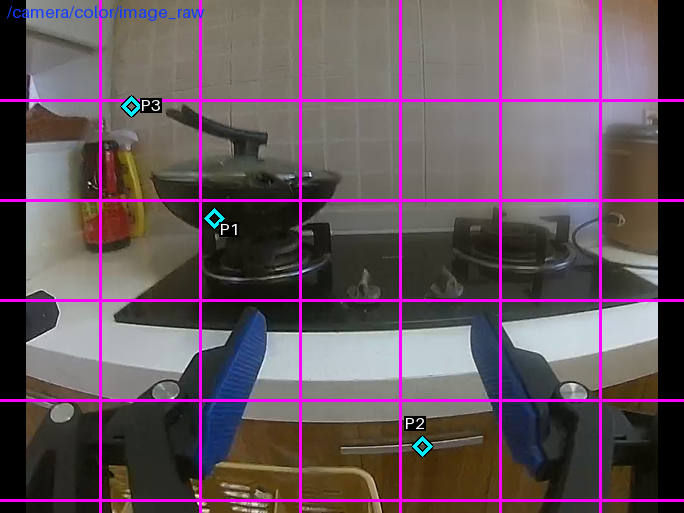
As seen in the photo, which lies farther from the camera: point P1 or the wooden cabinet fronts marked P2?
point P1
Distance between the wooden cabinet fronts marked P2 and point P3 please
around 0.967 metres
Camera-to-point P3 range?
around 0.819 metres
